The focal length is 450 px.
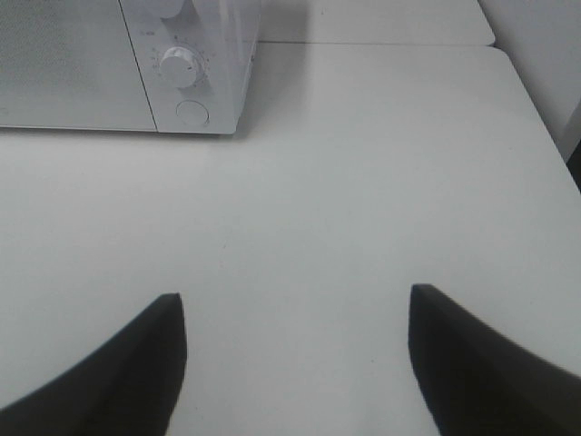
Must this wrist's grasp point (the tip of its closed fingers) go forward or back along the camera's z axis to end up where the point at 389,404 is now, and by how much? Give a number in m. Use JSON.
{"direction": "forward", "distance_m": 0.220}

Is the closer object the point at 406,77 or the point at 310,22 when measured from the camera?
the point at 406,77

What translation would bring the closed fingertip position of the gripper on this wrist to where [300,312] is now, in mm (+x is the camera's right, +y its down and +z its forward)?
(8, 65, 273)

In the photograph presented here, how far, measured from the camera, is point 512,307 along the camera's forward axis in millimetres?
396

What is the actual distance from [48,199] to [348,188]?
0.319 meters

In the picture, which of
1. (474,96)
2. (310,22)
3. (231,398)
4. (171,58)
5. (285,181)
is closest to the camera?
(231,398)

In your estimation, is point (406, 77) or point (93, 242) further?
point (406, 77)

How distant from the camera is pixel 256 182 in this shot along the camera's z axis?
1.643ft

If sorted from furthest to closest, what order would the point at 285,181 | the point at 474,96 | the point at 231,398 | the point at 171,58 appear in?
1. the point at 474,96
2. the point at 285,181
3. the point at 171,58
4. the point at 231,398

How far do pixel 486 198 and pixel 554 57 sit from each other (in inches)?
9.24

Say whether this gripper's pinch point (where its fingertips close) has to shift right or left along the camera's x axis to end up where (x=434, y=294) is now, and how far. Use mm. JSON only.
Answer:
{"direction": "right", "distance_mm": 34}

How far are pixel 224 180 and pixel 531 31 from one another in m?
0.474

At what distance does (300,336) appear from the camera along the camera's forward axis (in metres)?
0.378

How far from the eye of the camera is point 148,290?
1.342ft

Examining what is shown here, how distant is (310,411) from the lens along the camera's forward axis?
338 millimetres

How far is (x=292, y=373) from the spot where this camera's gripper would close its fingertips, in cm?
25.8

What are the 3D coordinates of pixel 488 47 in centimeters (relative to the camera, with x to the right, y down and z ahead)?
(30.0, -23.2, 69.3)

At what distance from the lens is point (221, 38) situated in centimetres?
44.1

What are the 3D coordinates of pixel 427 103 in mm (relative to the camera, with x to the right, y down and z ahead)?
(179, -129, 599)

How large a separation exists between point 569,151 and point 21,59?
0.639 metres

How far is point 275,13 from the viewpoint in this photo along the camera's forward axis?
0.774 m

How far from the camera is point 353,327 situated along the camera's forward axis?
383 mm

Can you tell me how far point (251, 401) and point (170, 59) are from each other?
0.316 metres

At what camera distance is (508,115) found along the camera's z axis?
579mm

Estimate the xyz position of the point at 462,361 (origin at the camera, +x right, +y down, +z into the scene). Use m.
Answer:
(0.033, 0.031, 0.089)

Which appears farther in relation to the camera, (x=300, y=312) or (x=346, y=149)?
(x=346, y=149)

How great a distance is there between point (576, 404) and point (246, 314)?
1.120 ft
